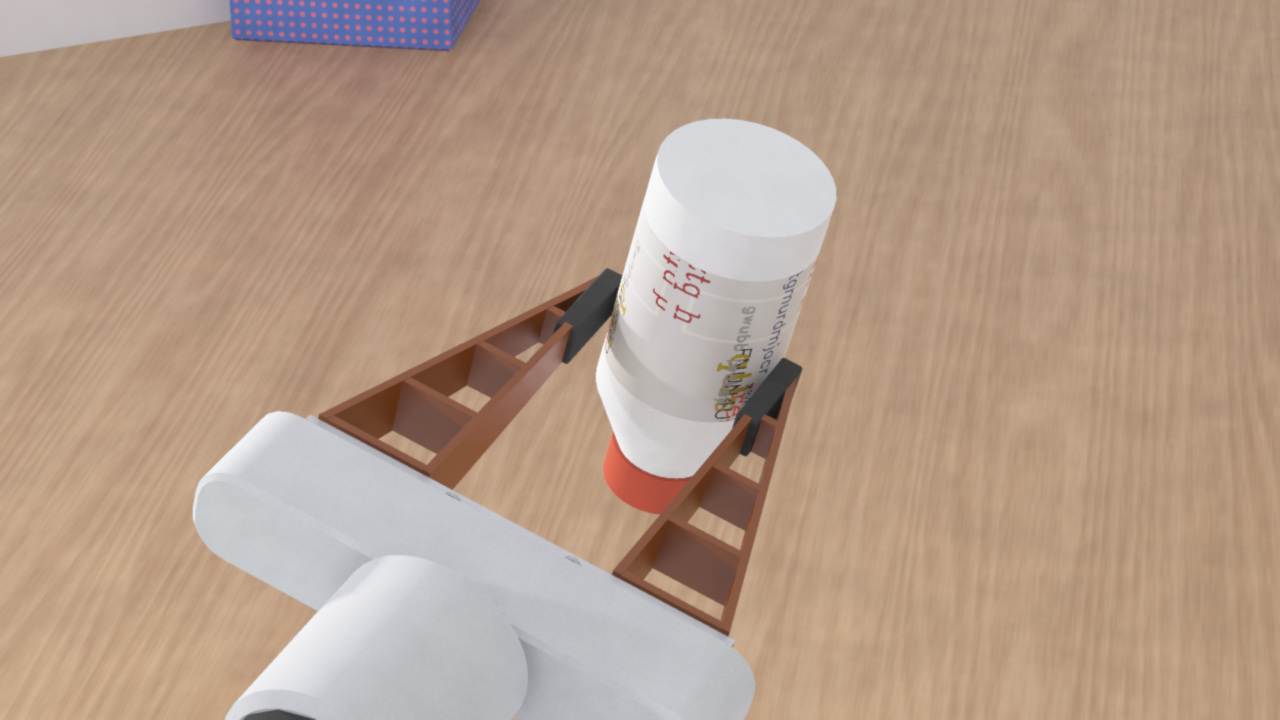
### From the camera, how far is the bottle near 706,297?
0.84 m

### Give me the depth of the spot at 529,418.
2.67 m

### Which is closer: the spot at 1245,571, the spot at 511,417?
the spot at 511,417

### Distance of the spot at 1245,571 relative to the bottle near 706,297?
1.66 m

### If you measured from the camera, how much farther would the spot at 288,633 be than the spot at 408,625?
1.63 m

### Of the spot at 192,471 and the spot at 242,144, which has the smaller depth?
the spot at 192,471

